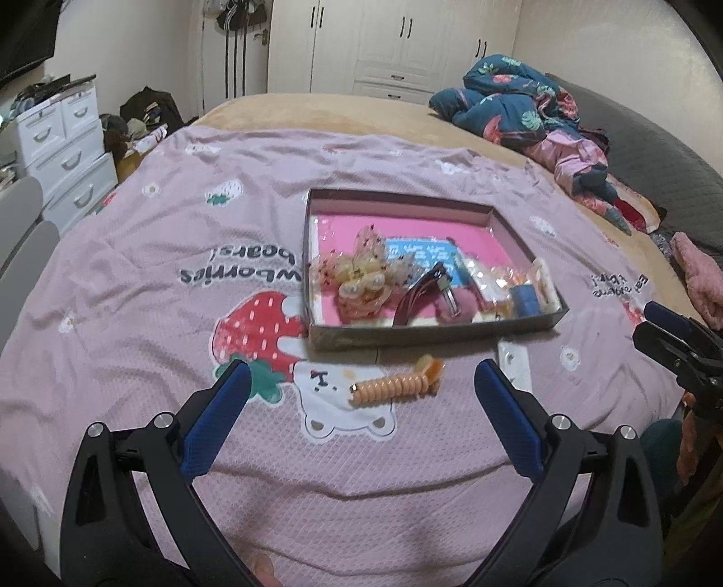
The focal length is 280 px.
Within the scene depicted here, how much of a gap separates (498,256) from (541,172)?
573mm

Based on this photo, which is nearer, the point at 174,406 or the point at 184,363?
the point at 174,406

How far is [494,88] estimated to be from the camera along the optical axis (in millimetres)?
994

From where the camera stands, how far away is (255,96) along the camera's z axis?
3.881 ft

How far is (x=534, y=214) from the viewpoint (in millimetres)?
493

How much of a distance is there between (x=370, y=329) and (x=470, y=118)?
126.9 centimetres

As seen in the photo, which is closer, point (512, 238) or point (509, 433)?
point (509, 433)

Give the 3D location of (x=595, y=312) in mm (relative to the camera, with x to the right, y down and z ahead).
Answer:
(366, 38, 318)

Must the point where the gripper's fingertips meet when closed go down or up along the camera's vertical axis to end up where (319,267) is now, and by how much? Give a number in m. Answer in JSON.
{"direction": "up", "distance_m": 0.056}

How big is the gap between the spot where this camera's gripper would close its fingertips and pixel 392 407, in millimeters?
100

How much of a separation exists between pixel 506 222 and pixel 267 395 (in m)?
0.409

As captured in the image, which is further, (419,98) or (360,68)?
(419,98)

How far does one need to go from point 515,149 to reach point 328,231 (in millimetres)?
1130

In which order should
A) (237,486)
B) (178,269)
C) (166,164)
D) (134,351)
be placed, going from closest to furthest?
(237,486) < (134,351) < (178,269) < (166,164)

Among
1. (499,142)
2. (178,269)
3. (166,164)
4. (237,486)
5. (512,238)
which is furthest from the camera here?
(499,142)

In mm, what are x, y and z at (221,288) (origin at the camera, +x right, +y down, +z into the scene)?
(-145, 1, 265)

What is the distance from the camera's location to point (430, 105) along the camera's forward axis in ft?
4.042

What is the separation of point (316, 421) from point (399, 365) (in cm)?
8.8

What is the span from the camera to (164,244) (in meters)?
0.284

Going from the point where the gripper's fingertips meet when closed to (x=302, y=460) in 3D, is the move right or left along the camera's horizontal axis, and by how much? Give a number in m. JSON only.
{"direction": "left", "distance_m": 0.040}

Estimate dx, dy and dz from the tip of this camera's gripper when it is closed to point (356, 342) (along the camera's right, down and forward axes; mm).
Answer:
(-4, 11, 102)

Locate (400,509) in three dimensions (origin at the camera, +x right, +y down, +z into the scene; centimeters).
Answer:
(2.8, 15.5, 14.8)

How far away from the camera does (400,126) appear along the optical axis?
898 millimetres

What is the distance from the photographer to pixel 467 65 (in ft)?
6.412

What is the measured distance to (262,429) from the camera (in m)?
0.174

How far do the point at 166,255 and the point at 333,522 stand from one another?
1.068 ft

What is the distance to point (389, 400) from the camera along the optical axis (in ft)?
0.686
